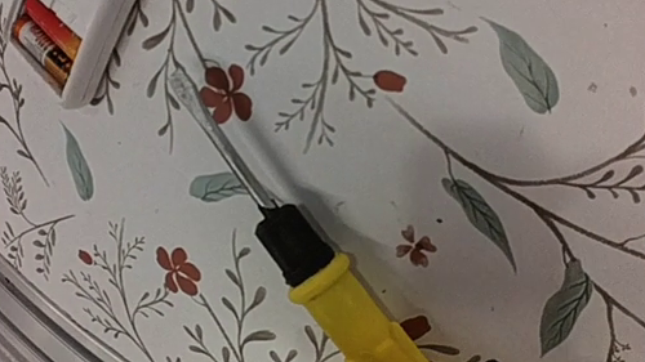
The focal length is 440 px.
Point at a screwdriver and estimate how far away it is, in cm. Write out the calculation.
Pixel: (385, 361)
Edge pixels: (289, 296), (342, 254)
Apparent size = √((342 - 289)² + (296 - 254)²) = 68 px
Real size ≈ 1.8 cm
Distance = focal length · real size / apparent size = 440 · 1.8 / 68 = 11.6 cm
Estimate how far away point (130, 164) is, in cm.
13.7
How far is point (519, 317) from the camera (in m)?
0.113
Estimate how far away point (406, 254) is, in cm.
11.8
